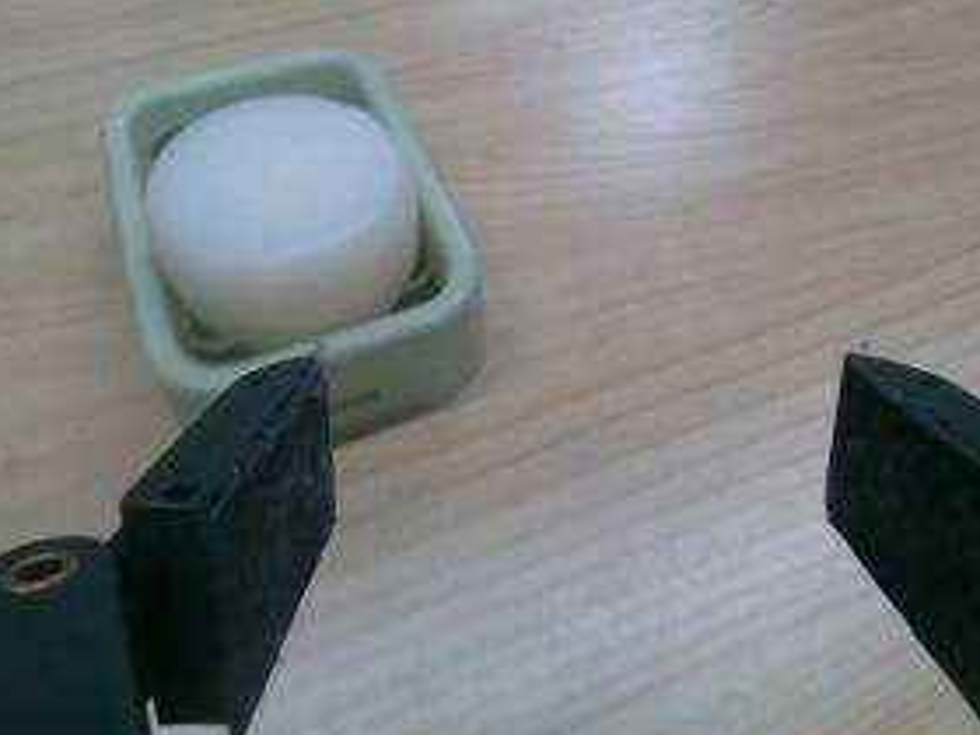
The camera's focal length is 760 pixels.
Question: I'd like to know the distance between the pale green soap dish at (x=432, y=341) and the round white soap bar at (x=281, y=211). (in mm)
Answer: 46

Question: Planning a pinch grasp on the round white soap bar: how wide is it? (in mm)
Answer: 64

Question: Estimate the distance between the camera and the pale green soap dish. (in mm)
Answer: 186

